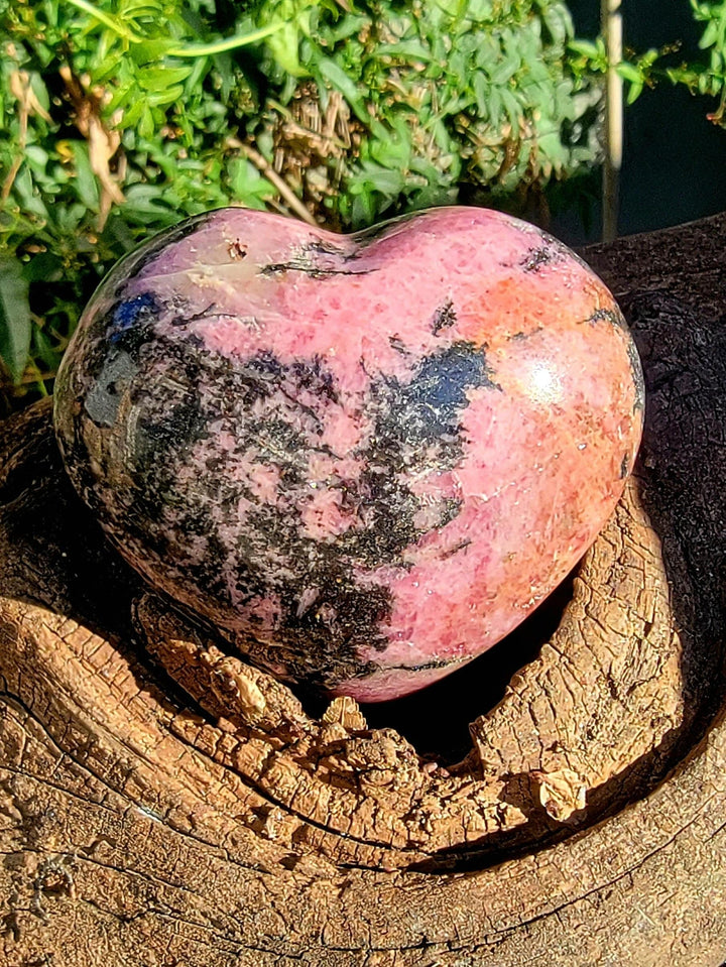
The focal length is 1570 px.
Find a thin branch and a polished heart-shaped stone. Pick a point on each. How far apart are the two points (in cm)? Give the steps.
Thin branch: at (278, 184), depth ~ 31.3 cm
Polished heart-shaped stone: at (354, 434), depth ~ 23.9 cm
Gap in the image plane ~ 5.4 cm
Depth gap = 31.3 - 23.9 = 7.4 cm
Total distance = sqrt(gap in the image plane**2 + depth gap**2) = sqrt(5.4**2 + 7.4**2) = 9.2 cm
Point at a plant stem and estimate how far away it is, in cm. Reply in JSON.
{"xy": [224, 43], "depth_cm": 26.1}
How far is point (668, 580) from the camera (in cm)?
27.4
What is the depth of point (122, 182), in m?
0.298
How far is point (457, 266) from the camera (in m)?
0.248
